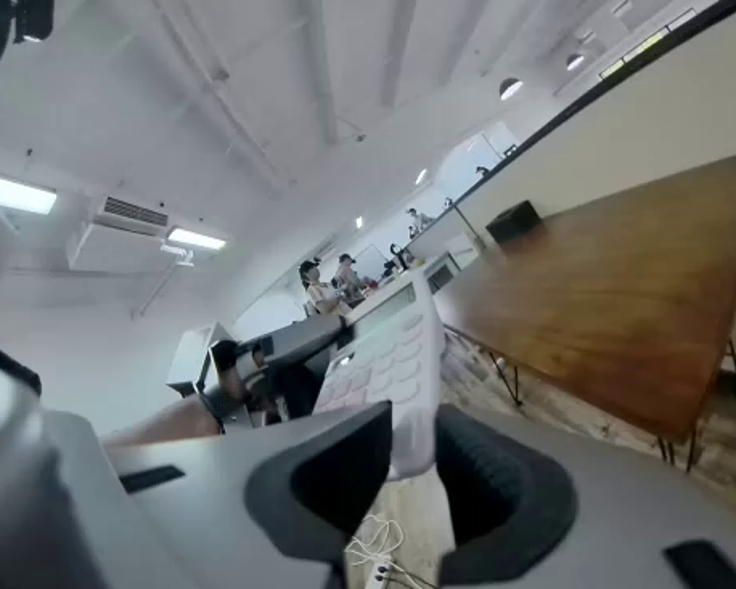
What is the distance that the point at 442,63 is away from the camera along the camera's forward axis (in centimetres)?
312.3

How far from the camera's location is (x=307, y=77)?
2.442 m

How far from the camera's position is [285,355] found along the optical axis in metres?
0.209

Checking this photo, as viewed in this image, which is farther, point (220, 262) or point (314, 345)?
point (220, 262)

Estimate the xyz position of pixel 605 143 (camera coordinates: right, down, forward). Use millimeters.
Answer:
(587, -391, 367)

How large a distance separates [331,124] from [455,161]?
10.895 feet

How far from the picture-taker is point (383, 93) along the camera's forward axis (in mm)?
3372

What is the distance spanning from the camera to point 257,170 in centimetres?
362.3

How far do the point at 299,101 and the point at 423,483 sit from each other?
4.151 m

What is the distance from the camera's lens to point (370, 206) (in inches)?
191.45

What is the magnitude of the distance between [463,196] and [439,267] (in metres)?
0.863

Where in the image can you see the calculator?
(394,363)

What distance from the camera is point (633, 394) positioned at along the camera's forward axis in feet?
0.451

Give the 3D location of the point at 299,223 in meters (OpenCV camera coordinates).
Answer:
(-1.381, -1.383, 4.740)

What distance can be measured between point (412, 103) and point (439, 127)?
29.68 inches

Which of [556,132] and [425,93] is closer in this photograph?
[556,132]

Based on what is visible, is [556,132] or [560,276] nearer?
[560,276]

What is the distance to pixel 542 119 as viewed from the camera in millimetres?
3942
